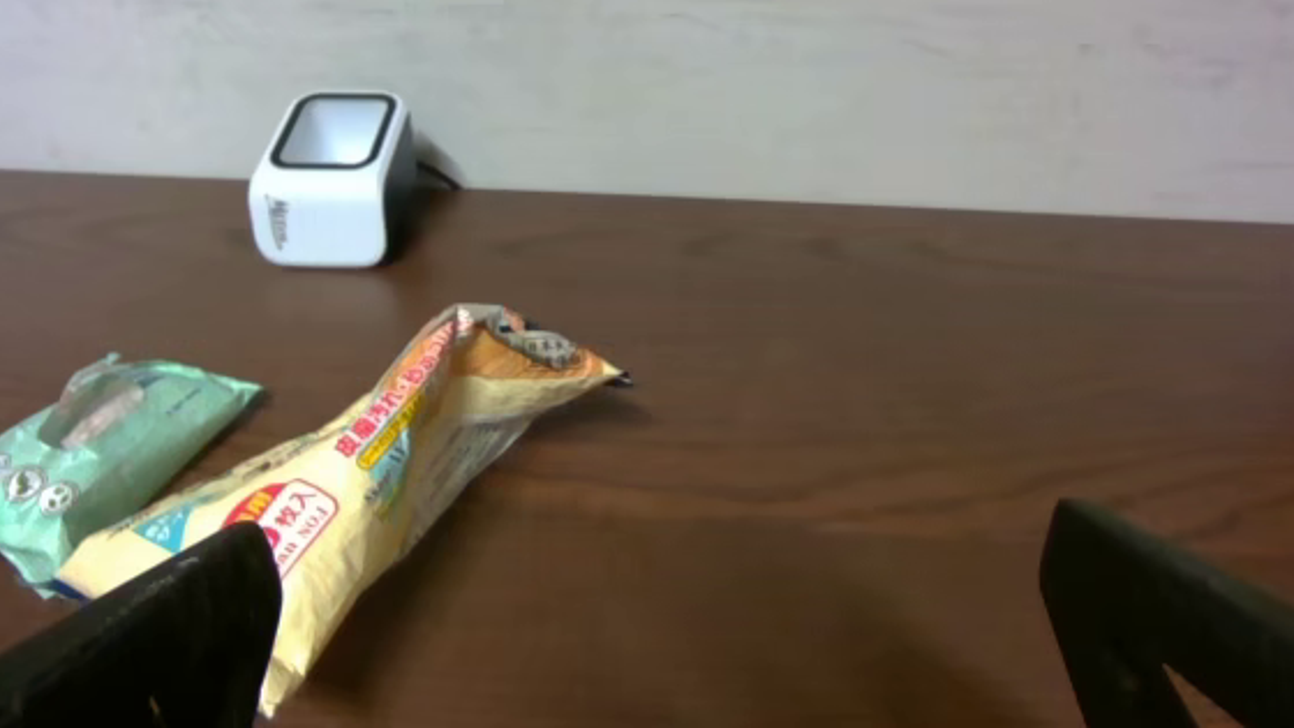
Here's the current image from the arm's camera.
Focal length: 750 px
<question>Quick one: is the white barcode scanner near <336, 165> under 5 centimetres wide? True or false?</question>
<answer>false</answer>
<question>Do you think the teal packet near <75, 470> or the yellow snack bag near <345, 493> is closer to the camera?</question>
<answer>the yellow snack bag</answer>
<question>How distant is the white barcode scanner near <336, 165> from the yellow snack bag near <345, 493>?</question>
<answer>approx. 31.1 centimetres</answer>
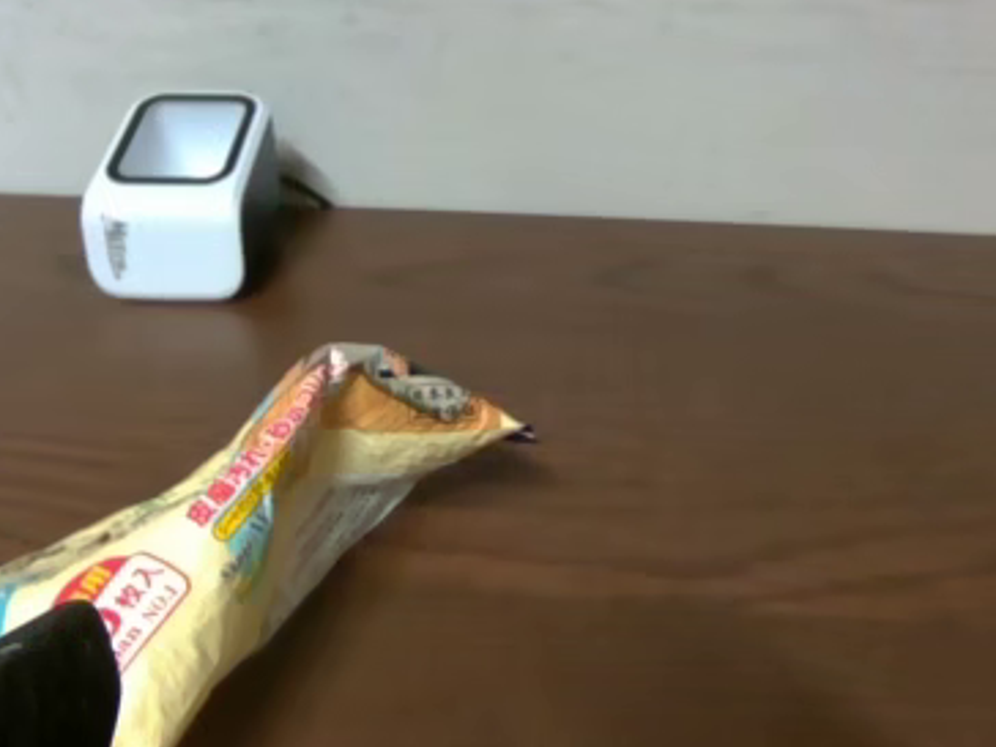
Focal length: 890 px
<question>Do you think the yellow snack bag near <203, 562> or the white barcode scanner near <184, 184> is closer to the camera?</question>
<answer>the yellow snack bag</answer>
<question>How distant is the white barcode scanner near <184, 184> from the yellow snack bag near <203, 562>?</question>
<answer>approx. 30.1 centimetres</answer>
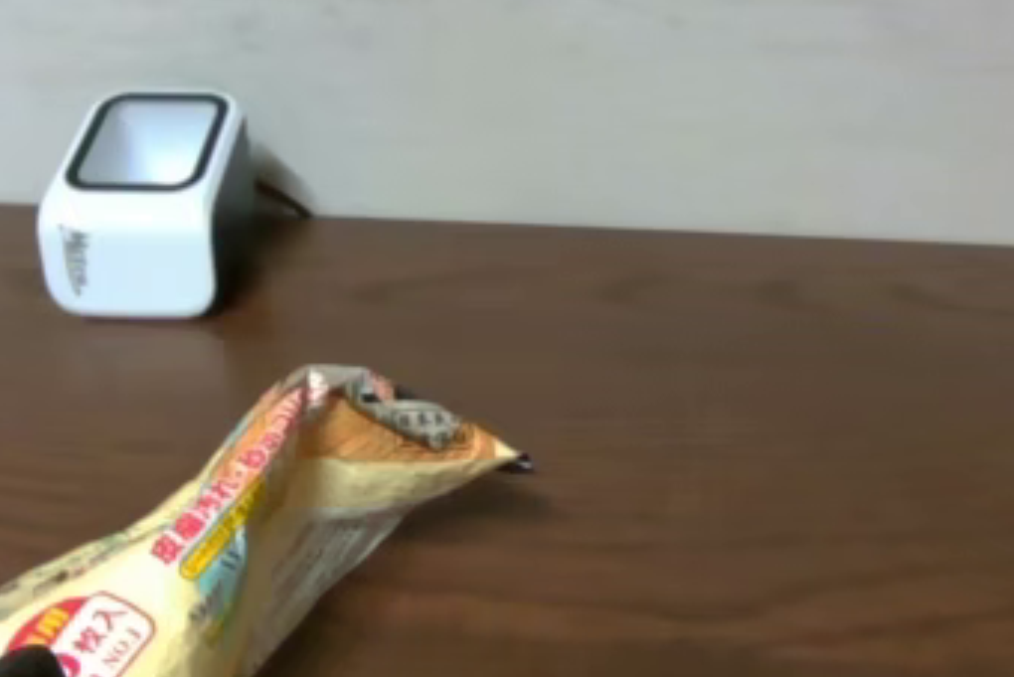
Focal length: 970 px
<question>Do you think the white barcode scanner near <150, 186> or the yellow snack bag near <162, 609> is closer to the camera?</question>
<answer>the yellow snack bag</answer>
<question>How distant is the yellow snack bag near <162, 609> from the white barcode scanner near <150, 186>?</question>
<answer>approx. 30.8 centimetres</answer>
